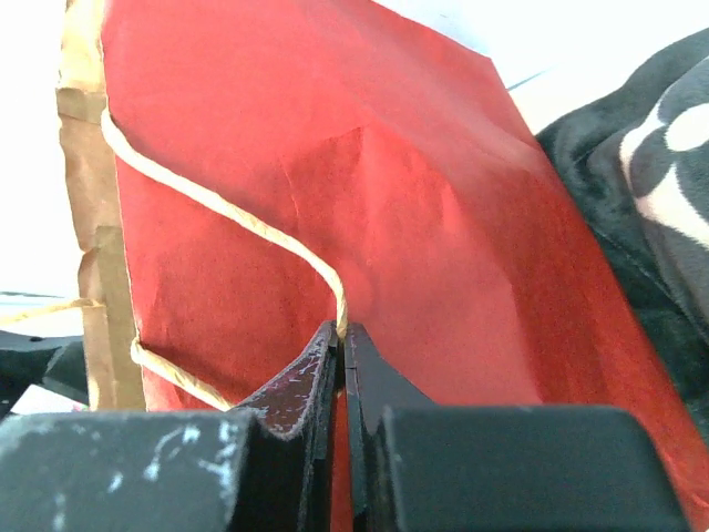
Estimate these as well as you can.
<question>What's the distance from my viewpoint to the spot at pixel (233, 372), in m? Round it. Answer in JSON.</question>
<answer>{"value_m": 0.15}</answer>
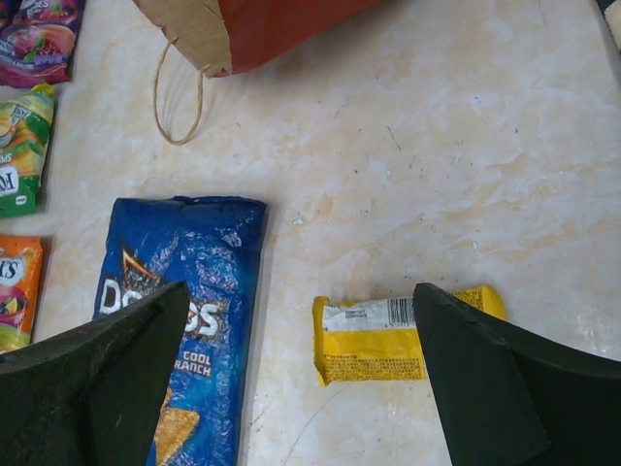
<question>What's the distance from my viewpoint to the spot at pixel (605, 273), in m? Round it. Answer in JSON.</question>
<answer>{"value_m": 0.23}</answer>
